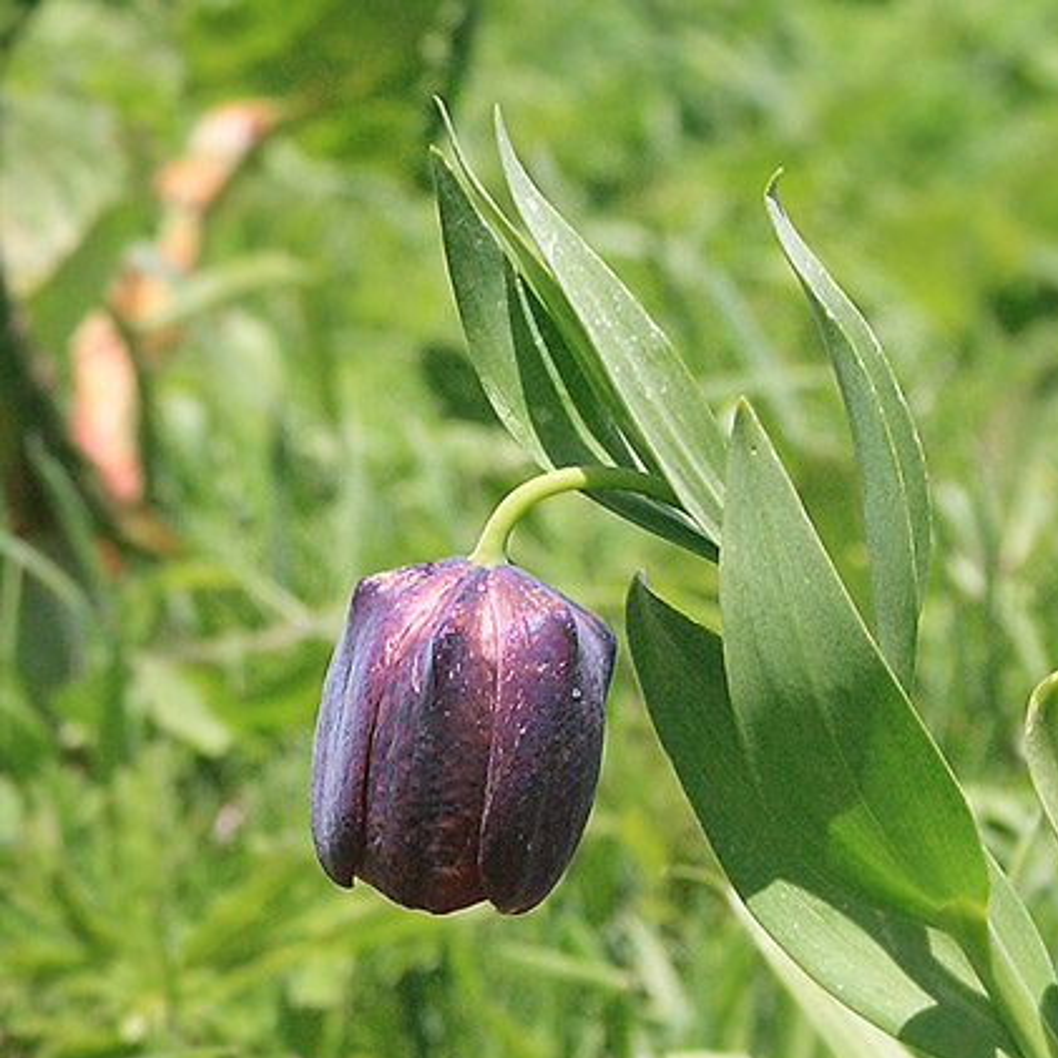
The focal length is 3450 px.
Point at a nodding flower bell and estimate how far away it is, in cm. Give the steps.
Position in the image: (458, 735)
Edges: (420, 905), (496, 566)
Size in pixels = sqrt((496 - 420)^2 + (905 - 566)^2) = 347 px
Actual size: about 3.7 cm
Distance = focal length * actual size / size in pixels = 3450 * 3.7 / 347 = 36.8 cm
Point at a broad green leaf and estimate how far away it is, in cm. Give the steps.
Position in the image: (833, 712)
Edges: (737, 415), (953, 933)
Size in pixels = sqrt((953 - 737)^2 + (933 - 415)^2) = 561 px
Actual size: about 5.9 cm
Distance = focal length * actual size / size in pixels = 3450 * 5.9 / 561 = 36.3 cm
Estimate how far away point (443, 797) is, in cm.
36.2
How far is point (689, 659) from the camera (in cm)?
38.4
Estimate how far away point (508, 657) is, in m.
0.360
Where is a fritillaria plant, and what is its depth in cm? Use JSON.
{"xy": [767, 790], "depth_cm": 37.0}
